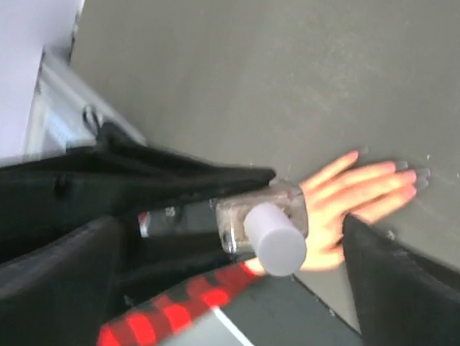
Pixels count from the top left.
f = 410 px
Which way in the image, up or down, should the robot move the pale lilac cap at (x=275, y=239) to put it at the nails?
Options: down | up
up
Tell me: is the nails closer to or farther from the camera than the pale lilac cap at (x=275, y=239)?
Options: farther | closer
farther
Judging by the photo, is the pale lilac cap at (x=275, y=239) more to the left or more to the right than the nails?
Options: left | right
left
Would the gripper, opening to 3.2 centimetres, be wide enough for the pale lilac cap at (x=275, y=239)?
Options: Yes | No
Yes
